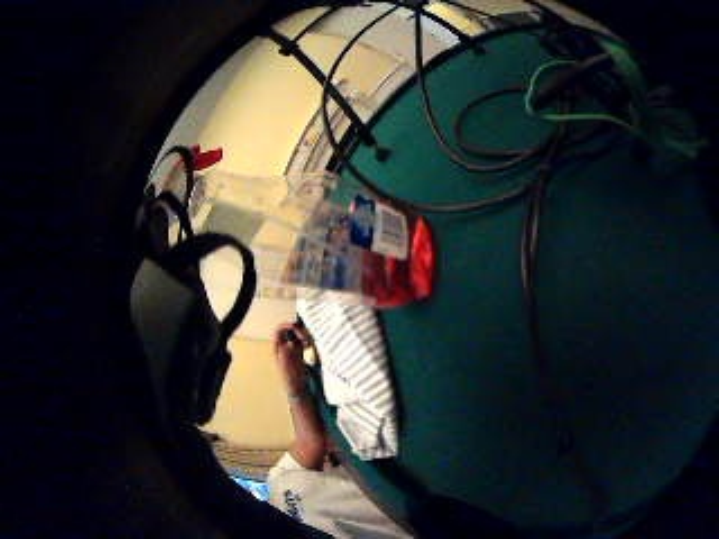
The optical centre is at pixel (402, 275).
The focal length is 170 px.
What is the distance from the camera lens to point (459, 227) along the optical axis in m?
0.15

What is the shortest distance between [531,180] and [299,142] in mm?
2941

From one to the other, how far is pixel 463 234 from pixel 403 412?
0.671ft

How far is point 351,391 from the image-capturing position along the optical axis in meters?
0.19

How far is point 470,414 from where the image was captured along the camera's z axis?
4.17 inches

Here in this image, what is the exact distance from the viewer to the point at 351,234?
115mm

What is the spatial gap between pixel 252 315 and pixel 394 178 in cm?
346.9

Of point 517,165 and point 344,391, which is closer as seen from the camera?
point 517,165

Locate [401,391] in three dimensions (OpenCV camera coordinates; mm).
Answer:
(-2, 135, 172)

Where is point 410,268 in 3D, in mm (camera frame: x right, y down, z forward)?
(6, -6, 150)

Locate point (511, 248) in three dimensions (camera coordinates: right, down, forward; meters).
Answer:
(0.080, -0.020, 0.111)

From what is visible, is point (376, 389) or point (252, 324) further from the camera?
point (252, 324)

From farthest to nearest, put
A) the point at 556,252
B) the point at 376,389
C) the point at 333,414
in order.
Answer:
the point at 333,414 > the point at 376,389 > the point at 556,252

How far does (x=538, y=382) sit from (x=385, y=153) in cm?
47.4

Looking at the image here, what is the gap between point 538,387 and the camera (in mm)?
73

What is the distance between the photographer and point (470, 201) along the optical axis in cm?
14.8

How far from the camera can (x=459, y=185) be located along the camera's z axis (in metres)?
0.16

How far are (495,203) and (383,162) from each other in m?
0.34

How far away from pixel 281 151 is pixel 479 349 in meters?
3.11

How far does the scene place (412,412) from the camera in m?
0.15

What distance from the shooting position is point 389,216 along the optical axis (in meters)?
0.14

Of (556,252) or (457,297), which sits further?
(457,297)

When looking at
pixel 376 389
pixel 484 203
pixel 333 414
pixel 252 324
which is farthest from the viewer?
pixel 252 324
